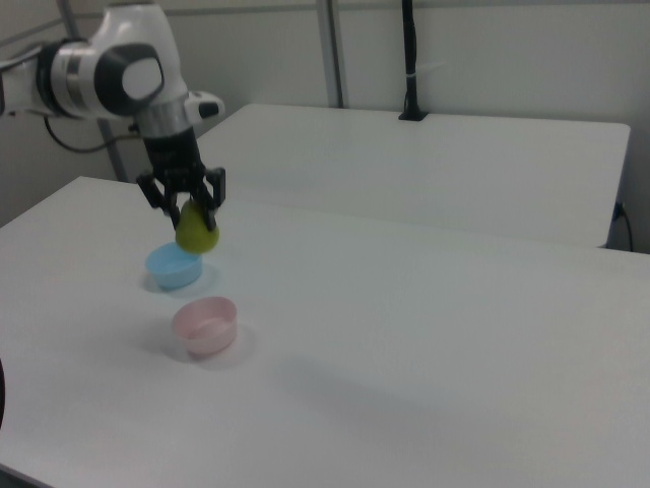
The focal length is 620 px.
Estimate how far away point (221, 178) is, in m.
0.955
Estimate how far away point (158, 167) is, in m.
0.918
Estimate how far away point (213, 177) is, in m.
0.938
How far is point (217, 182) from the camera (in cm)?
94.2
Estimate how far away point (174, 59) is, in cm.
85.2
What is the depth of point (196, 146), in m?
0.935
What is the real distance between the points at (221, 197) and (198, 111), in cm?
14.5
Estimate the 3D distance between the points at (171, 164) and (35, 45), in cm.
23.3
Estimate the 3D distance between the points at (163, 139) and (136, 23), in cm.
17.5
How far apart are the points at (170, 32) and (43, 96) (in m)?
0.188
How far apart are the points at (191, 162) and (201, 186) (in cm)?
6.4
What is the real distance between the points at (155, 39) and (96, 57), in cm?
9.8
